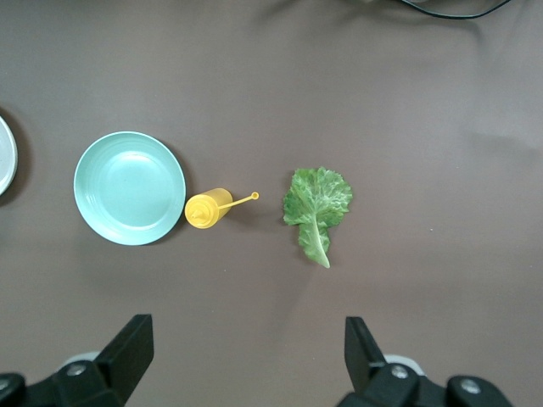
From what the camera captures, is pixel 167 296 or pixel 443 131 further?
pixel 167 296

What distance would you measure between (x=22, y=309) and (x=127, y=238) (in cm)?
27.0

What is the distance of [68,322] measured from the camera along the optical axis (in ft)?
2.07

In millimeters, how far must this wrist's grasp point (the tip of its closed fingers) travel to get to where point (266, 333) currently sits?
492

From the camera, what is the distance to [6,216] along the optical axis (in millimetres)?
609

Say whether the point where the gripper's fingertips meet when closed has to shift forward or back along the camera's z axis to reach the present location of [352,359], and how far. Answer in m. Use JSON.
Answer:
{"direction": "back", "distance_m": 0.030}

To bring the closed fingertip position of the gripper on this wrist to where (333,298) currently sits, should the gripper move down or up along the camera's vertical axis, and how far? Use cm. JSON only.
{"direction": "down", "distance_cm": 11.4}

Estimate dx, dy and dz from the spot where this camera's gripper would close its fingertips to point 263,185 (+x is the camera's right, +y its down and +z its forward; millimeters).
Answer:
(-7, -95, 424)

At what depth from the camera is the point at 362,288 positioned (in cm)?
60.4

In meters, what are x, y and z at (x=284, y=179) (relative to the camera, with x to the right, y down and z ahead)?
(0.019, -0.046, 0.585)

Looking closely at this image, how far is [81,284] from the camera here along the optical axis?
0.62 metres

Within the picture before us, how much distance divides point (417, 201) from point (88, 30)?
650mm

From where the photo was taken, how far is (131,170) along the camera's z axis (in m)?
0.58

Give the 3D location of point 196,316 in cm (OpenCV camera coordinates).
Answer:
(-14.6, 21.2, 62.0)

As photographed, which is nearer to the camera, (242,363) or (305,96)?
(305,96)

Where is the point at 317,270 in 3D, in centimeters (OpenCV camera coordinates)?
(8.1, 12.1, 60.2)

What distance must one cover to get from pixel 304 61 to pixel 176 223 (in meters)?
0.36

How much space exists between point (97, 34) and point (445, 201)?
2.223ft

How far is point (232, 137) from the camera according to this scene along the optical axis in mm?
579

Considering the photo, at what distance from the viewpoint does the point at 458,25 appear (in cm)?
54.7

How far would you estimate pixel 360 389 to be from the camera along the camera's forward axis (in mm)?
115

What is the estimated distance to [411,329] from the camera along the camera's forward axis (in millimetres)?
610

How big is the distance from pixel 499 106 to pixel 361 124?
237 mm

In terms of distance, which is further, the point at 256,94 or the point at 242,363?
the point at 242,363

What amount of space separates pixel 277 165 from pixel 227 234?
0.505 ft
